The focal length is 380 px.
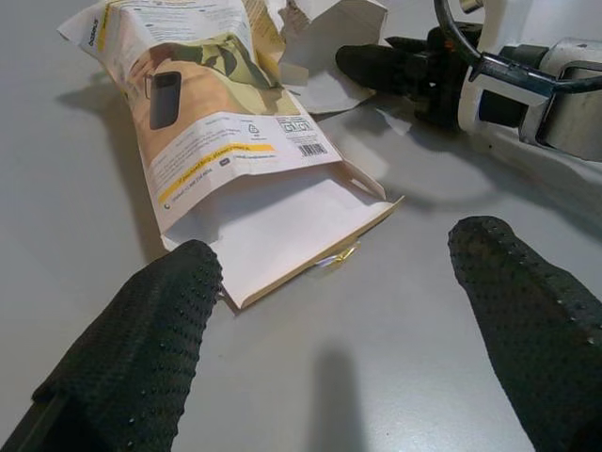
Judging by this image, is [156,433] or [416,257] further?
[416,257]

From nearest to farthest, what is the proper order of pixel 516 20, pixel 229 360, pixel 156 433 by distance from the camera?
1. pixel 156 433
2. pixel 229 360
3. pixel 516 20

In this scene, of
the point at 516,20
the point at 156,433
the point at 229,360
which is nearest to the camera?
the point at 156,433

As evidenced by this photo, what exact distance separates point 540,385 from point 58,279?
0.542 feet

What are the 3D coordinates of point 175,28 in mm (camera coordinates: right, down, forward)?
(-63, -97, 188)

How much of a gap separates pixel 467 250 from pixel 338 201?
105 millimetres

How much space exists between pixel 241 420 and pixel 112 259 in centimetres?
8.6

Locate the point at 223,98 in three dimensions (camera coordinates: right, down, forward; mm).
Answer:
(-35, -55, 167)

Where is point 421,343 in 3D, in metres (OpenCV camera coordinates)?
(0.048, 0.048, 0.154)

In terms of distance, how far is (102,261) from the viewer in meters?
0.161

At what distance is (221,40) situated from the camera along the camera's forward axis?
189mm

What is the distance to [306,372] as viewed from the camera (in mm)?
142

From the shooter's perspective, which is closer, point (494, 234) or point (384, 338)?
point (494, 234)

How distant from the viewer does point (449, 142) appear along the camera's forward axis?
0.760 ft

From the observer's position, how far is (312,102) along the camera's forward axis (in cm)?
24.6

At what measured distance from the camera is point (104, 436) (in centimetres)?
5.6

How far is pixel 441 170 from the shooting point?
21.6cm

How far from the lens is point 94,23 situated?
202mm

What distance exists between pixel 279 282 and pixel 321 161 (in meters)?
0.058

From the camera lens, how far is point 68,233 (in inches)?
6.62

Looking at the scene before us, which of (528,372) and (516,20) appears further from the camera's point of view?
(516,20)

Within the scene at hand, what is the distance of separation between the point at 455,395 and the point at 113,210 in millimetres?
166

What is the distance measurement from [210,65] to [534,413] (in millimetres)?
177
